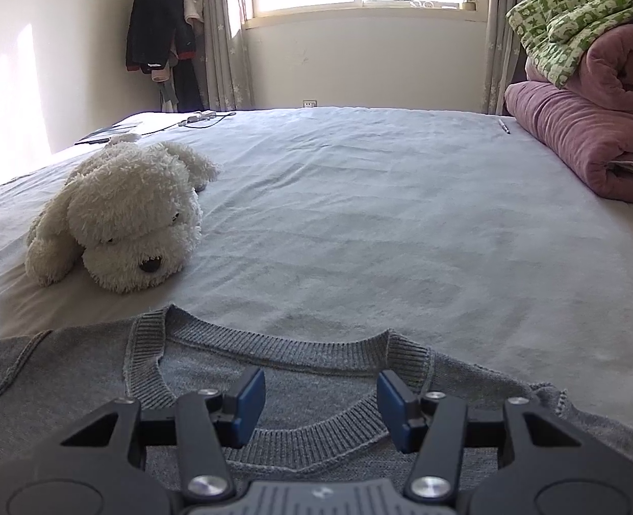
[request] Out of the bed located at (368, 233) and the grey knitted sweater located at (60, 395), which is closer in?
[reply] the grey knitted sweater
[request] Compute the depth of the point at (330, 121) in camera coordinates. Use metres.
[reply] 0.922 m
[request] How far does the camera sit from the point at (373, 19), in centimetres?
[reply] 179.2 cm
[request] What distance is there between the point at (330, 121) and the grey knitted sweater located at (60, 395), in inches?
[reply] 34.2 in
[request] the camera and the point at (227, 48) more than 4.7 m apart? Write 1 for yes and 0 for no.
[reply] 0
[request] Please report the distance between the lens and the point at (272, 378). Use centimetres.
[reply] 20.7 cm
